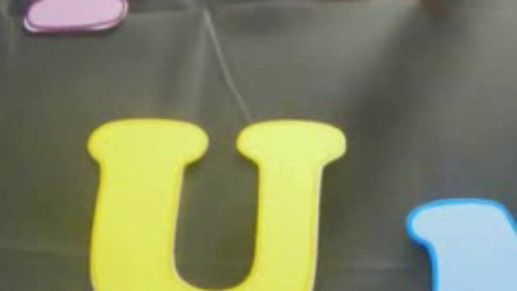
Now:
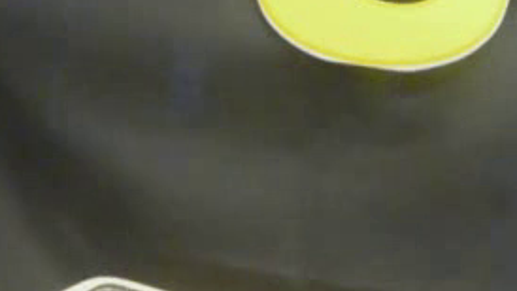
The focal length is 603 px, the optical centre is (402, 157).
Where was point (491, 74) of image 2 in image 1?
out of view
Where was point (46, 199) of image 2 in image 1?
out of view
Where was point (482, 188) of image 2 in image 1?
out of view
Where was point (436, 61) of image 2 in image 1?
out of view
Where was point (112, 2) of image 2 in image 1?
out of view
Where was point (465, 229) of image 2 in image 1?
out of view
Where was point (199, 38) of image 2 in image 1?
out of view
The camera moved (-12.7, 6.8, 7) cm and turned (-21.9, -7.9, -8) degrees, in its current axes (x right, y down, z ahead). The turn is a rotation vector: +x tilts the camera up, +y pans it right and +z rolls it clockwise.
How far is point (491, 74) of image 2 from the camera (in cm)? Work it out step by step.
Same point in image 1: out of view, so can't triangulate
Depth ≈ 68.8 cm
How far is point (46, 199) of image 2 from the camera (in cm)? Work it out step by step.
Same point in image 1: out of view, so can't triangulate
Depth ≈ 75.2 cm
